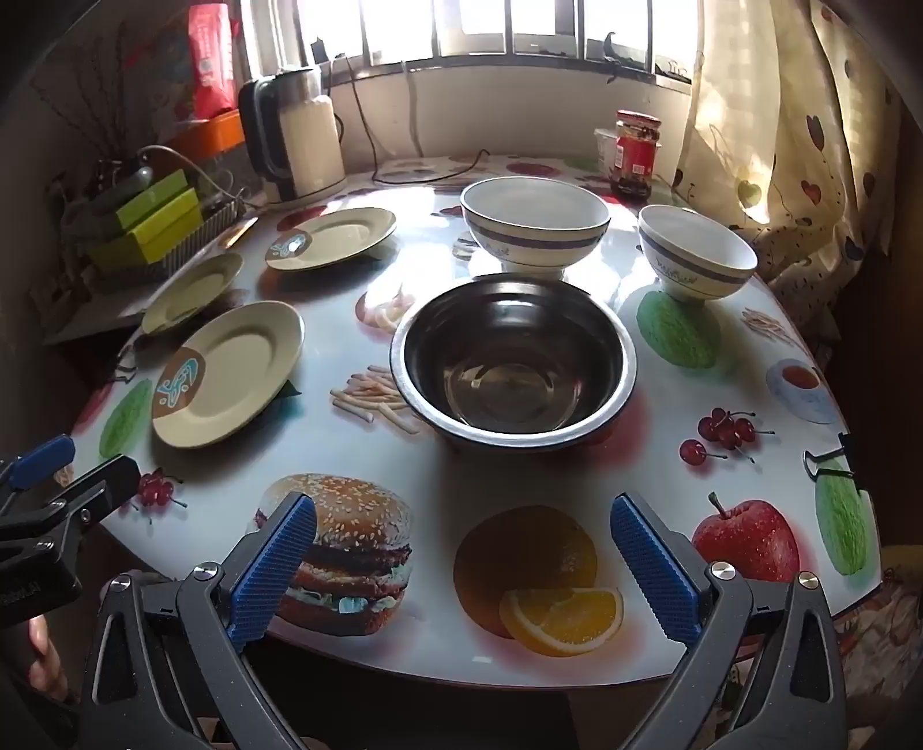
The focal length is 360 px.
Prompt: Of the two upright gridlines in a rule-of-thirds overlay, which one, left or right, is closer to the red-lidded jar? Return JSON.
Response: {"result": "right"}

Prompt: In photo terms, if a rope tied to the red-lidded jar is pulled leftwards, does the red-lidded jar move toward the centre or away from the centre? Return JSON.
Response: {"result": "toward the centre"}

